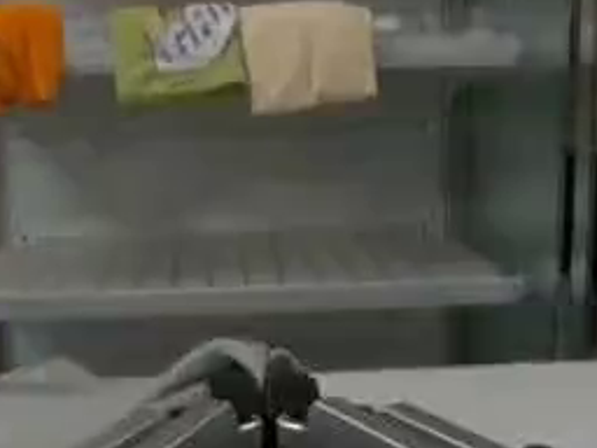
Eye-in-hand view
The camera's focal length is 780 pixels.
| the point at 584,369 observed depth | 0.7m |
| camera range to the point at 120,367 | 1.5m |
| the point at 281,33 vs the point at 369,255 farther | the point at 369,255 |
| how much farther the point at 24,332 is than the point at 204,288 | 0.3m |
